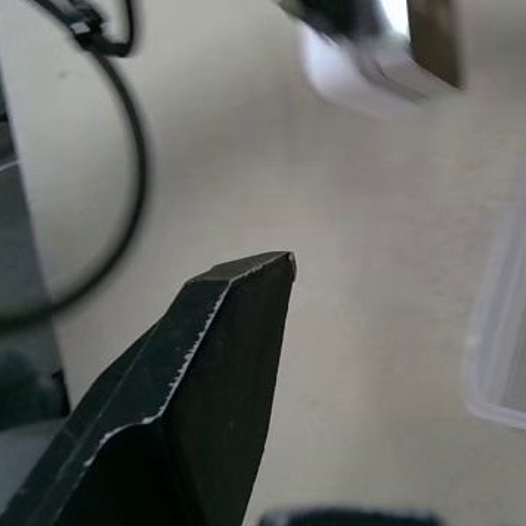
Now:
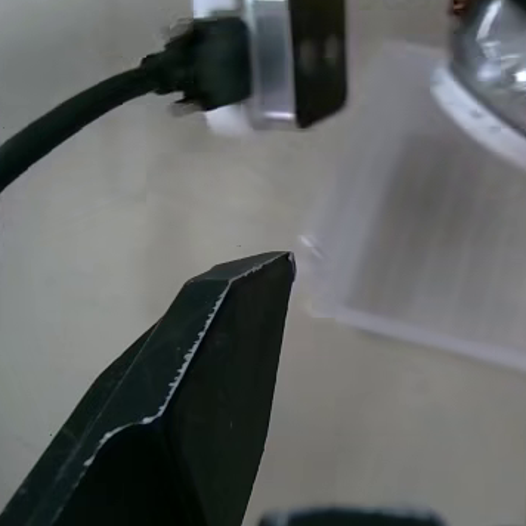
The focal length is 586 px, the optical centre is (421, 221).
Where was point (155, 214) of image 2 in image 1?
[315, 311]
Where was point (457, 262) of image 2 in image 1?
out of view
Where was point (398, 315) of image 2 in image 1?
out of view
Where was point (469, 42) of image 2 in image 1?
moved
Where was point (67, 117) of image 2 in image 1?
moved
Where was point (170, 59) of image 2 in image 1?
moved
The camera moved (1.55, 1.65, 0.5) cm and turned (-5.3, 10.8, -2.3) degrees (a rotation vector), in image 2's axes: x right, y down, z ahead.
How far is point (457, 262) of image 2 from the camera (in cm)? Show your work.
Match in image 1: out of view, so can't triangulate
Estimated depth ≈ 23.9 cm
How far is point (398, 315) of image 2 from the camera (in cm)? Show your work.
Match in image 1: out of view, so can't triangulate
Estimated depth ≈ 22.8 cm
